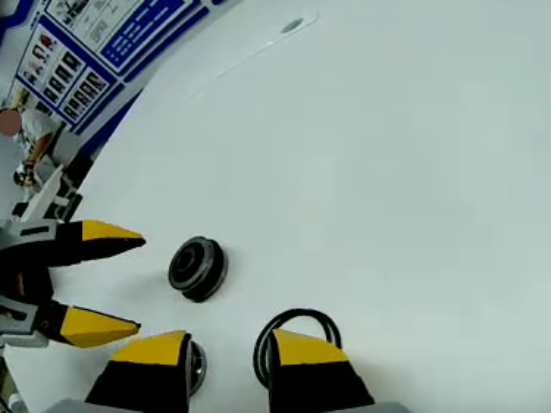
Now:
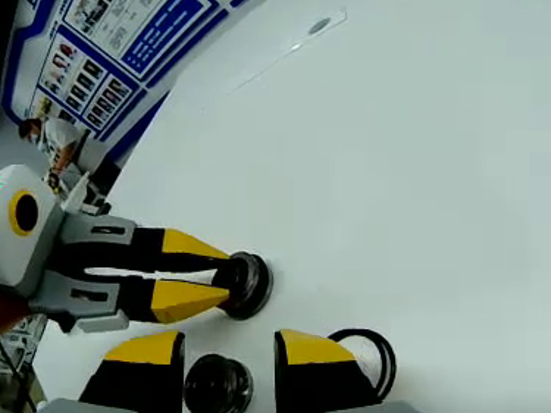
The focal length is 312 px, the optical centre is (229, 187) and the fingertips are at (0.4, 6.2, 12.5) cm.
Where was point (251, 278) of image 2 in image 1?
[205, 262]
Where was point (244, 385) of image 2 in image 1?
[198, 364]
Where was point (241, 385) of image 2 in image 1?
[195, 364]
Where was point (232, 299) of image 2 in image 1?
[187, 281]
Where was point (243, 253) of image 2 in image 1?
[200, 238]
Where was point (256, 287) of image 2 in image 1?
[210, 270]
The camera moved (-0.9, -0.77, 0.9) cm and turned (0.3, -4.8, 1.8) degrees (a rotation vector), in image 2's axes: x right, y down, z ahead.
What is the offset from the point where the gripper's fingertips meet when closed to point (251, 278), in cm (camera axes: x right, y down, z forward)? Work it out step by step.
Match in image 1: (205, 262)
Lens distortion: too large to triangulate
Depth: about 18.5 cm
Right of the camera: about 1.3 cm
Down from the camera: about 5.6 cm
Offset = (right, down, depth) - fingertips = (1.3, 5.6, 18.5) - (0.4, 6.2, 12.5) = (0.9, -0.6, 6.0) cm
Would closing now pinch that exact spot? no
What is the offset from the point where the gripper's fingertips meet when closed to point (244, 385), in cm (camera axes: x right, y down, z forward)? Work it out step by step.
Match in image 1: (198, 364)
Lens distortion: too large to triangulate
Depth: about 14.9 cm
Right of the camera: about 0.9 cm
Down from the camera: about 11.1 cm
Offset = (right, down, depth) - fingertips = (0.9, 11.1, 14.9) - (0.4, 6.2, 12.5) = (0.5, 4.9, 2.4) cm
Would closing now pinch that exact spot? no
